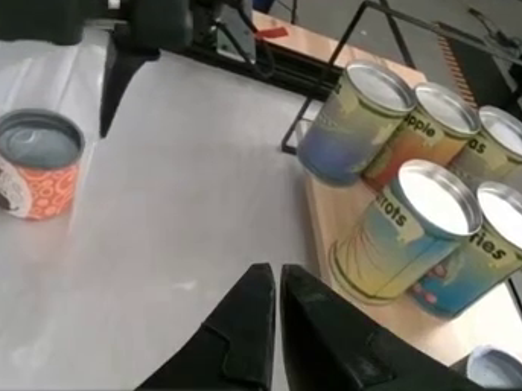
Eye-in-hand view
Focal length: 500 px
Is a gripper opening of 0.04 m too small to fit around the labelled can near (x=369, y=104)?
yep

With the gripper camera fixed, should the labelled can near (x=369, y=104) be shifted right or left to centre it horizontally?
left

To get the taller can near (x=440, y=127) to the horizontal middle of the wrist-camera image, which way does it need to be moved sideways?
left

